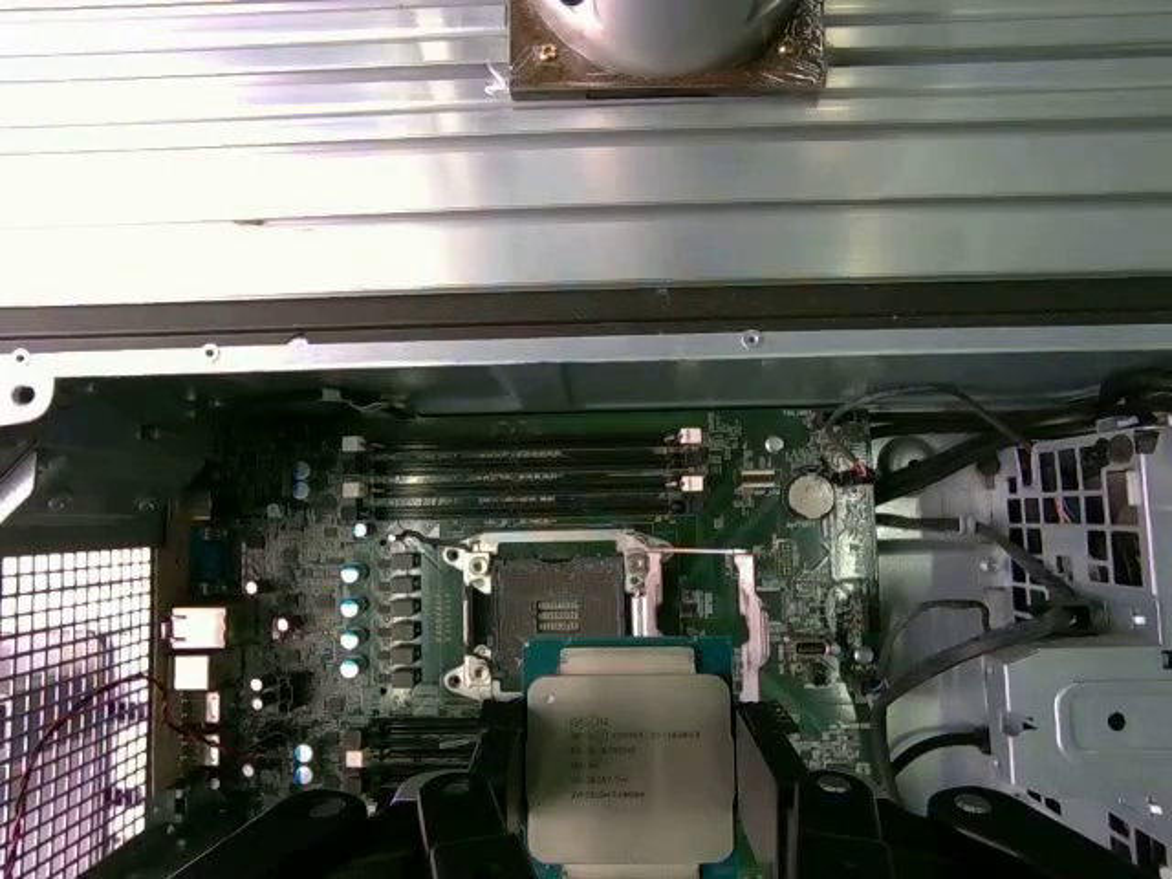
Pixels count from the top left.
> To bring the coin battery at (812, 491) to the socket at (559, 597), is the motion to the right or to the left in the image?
left
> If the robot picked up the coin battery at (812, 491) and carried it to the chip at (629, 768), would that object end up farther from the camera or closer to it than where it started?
closer
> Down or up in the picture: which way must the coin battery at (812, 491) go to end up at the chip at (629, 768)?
down
